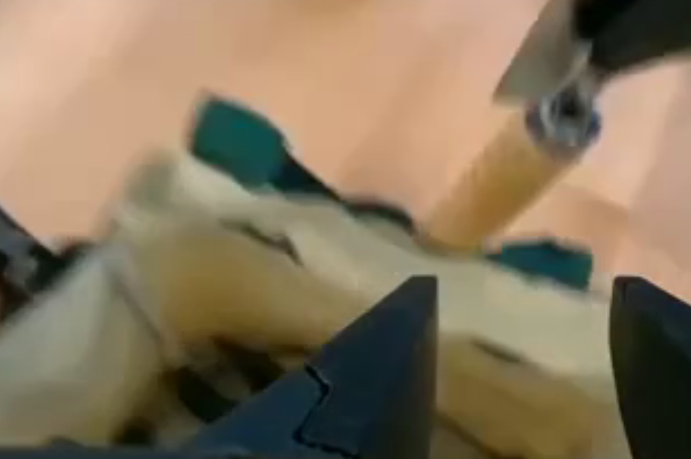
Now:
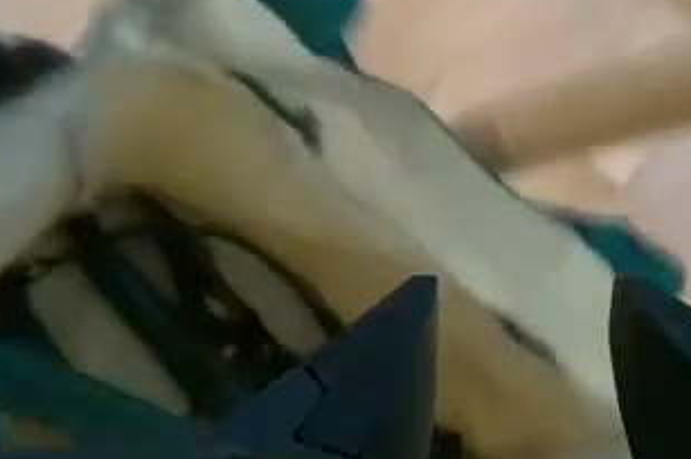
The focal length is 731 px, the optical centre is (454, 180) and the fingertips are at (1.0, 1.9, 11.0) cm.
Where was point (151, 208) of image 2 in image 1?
[229, 348]
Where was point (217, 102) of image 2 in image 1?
[224, 246]
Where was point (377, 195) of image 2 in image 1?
[344, 279]
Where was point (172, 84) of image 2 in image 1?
[182, 241]
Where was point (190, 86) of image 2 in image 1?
[198, 240]
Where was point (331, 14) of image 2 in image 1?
[265, 162]
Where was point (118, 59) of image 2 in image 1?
[129, 234]
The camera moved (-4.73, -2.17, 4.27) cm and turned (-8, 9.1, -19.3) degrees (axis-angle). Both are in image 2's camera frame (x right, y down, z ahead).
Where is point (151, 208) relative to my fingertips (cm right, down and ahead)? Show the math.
Same point in image 1: (229, 348)
Lens distortion: small
Without the rotation = (229, 348) rotated by (8, -9.1, 19.3) degrees = (72, 145)
Disparity in x = 72 − 151 = -79 px
Pixels from centre = 72 − 454 = -382 px
Depth = (focal length × move right − pixels from centre × move ahead) / disparity = (731 × (-4.73) − (-382) × 4.27) / (-79) = (-3457.63 − (-1631.14)) / (-79) = -1826.49 / (-79) = 23.1 cm
Right of the camera = (x − centre x) × depth / focal length = (151 − 454) × 23.1 / 731 = -9.6 cm
Down from the camera = (y − centre y) × depth / focal length = (208 − 180) × 23.1 / 731 = 0.9 cm
From the fingertips = (right, down, depth) − fingertips = (-9.6, 0.9, 23.1) − (1.0, 1.9, 11.0) = (-10.6, -1.0, 12.1) cm
Between the fingers? no
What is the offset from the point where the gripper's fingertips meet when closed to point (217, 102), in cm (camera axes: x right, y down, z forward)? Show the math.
Same point in image 1: (224, 246)
Lens distortion: small
Without the rotation = (224, 246) rotated by (8, -9.1, 19.3) degrees = (97, 41)
Disparity in x = 97 − 217 = -120 px
Pixels from centre = 97 − 454 = -357 px
Depth = (focal length × move right − pixels from centre × move ahead) / disparity = (731 × (-4.73) − (-357) × 4.27) / (-120) = (-3457.63 − (-1524.39)) / (-120) = -1933.24 / (-120) = 16.1 cm
Right of the camera = (x − centre x) × depth / focal length = (217 − 454) × 16.1 / 731 = -5.2 cm
Down from the camera = (y − centre y) × depth / focal length = (102 − 180) × 16.1 / 731 = -1.7 cm
From the fingertips = (right, down, depth) − fingertips = (-5.2, -1.7, 16.1) − (1.0, 1.9, 11.0) = (-6.2, -3.6, 5.1) cm
Between the fingers? no
